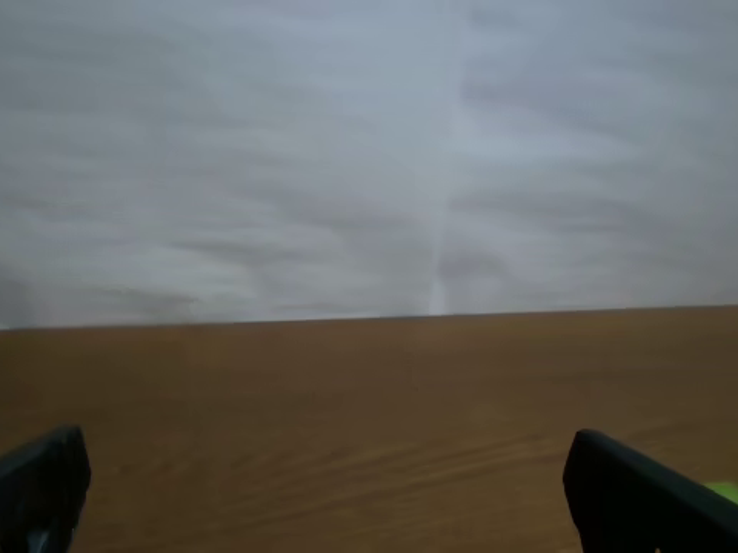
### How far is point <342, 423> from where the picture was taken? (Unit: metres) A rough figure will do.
Approximately 0.47 metres.

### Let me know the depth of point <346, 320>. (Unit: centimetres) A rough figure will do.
Looks like 69 centimetres.

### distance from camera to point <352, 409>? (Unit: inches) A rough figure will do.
Depth: 19 inches.

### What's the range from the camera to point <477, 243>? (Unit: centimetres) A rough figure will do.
Depth: 70 centimetres.

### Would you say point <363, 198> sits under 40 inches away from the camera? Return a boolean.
true

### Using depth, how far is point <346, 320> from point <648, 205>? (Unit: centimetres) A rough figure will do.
~46 centimetres

